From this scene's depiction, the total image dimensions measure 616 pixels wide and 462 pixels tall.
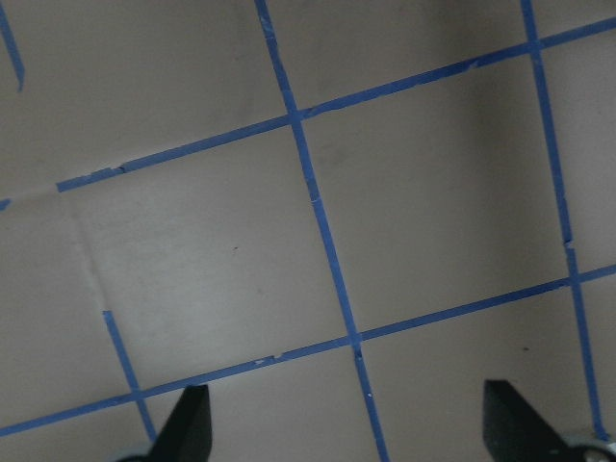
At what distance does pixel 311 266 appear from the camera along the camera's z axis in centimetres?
46.8

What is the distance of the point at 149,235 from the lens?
463 millimetres

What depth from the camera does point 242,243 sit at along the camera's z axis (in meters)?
0.464

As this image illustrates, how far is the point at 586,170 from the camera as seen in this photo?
44.8 centimetres

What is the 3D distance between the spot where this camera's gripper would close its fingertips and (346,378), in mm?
350

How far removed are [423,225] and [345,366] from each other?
0.573 feet

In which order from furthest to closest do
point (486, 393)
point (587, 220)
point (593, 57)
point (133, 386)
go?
point (133, 386) > point (587, 220) > point (593, 57) > point (486, 393)

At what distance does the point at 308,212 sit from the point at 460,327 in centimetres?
20.6

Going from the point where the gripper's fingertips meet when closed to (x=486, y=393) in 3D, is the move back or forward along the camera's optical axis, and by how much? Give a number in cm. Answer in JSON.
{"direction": "back", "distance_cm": 1.9}

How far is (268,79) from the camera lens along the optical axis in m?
0.433

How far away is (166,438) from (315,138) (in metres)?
0.363

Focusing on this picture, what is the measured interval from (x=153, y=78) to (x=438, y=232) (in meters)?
0.322

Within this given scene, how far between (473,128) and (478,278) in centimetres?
15.5

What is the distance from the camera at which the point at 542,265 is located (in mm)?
467

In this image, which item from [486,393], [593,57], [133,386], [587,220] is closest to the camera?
[486,393]

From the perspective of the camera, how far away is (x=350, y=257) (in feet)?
1.530

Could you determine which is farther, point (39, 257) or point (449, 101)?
point (39, 257)

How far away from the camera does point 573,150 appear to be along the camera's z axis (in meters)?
0.444

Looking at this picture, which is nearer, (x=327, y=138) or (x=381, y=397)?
(x=327, y=138)

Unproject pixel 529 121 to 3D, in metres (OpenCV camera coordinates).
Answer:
(0.216, -0.107, 0.439)

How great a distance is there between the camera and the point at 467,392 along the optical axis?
1.625ft

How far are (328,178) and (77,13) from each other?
286 mm

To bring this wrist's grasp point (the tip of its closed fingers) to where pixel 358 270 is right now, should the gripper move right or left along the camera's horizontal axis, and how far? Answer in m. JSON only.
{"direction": "right", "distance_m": 0.039}

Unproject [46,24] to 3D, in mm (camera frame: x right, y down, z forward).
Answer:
(-251, -197, 425)

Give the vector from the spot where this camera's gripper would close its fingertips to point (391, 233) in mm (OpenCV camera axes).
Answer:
(72, -55, 301)

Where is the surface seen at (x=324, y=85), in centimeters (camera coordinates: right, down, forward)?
(1.4, -14.1, 43.3)
